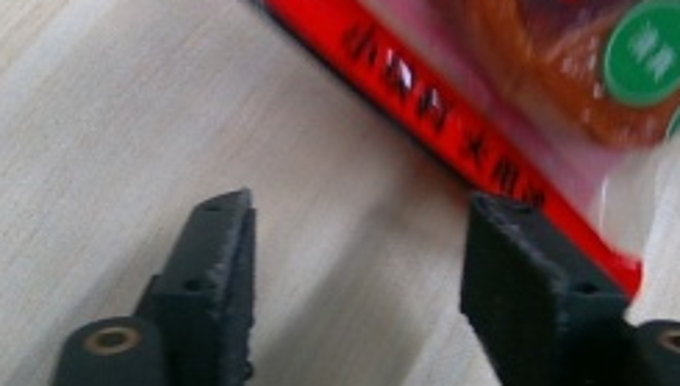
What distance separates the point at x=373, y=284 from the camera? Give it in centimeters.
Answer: 12.4 cm
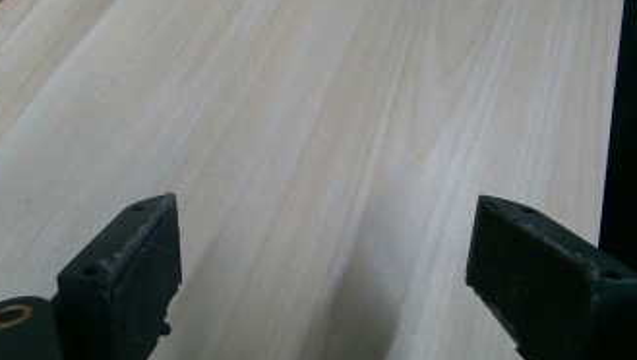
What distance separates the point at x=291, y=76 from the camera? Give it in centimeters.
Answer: 14.8 cm
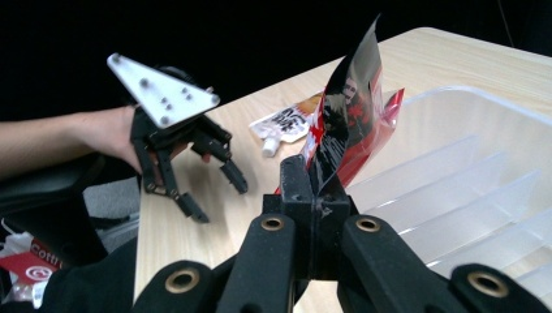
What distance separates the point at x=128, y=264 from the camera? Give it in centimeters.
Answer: 33.8 cm
